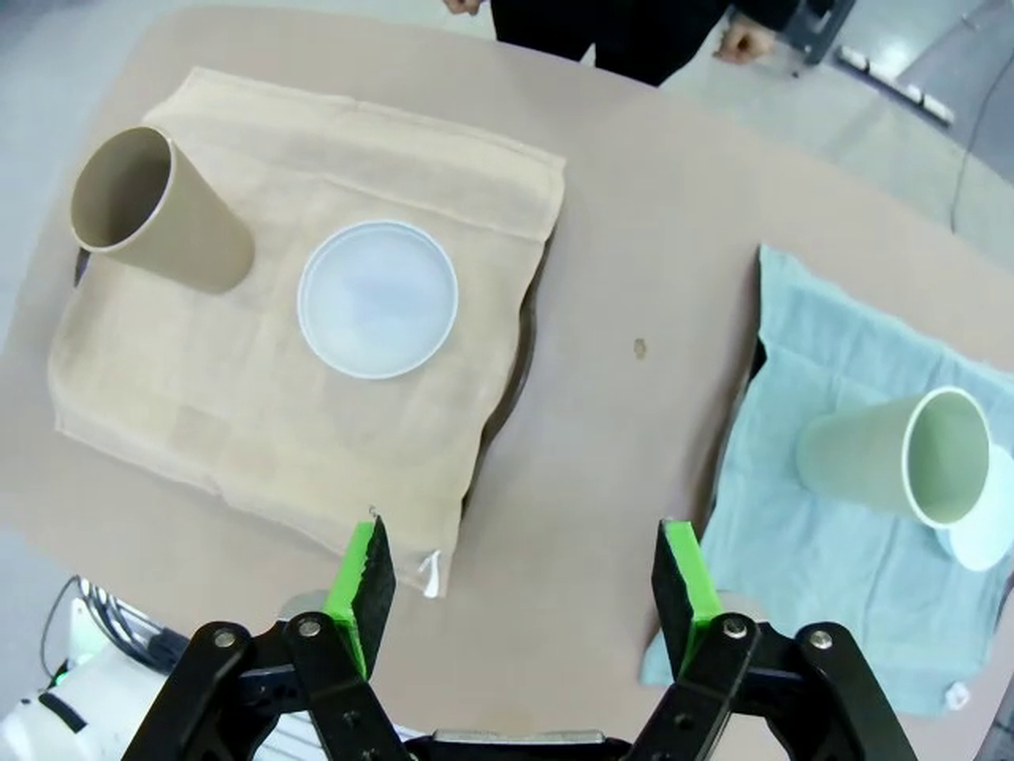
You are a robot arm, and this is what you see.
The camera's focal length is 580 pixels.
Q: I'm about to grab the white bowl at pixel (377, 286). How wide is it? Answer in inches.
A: 4.7
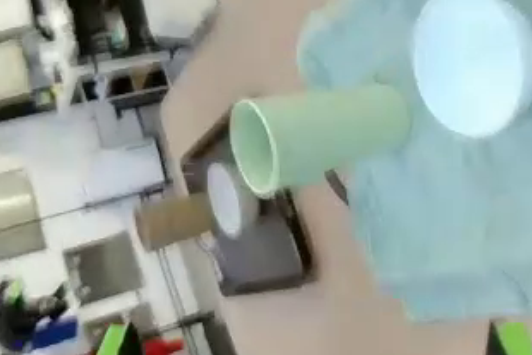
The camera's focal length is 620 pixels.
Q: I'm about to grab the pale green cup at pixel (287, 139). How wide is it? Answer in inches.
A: 2.9
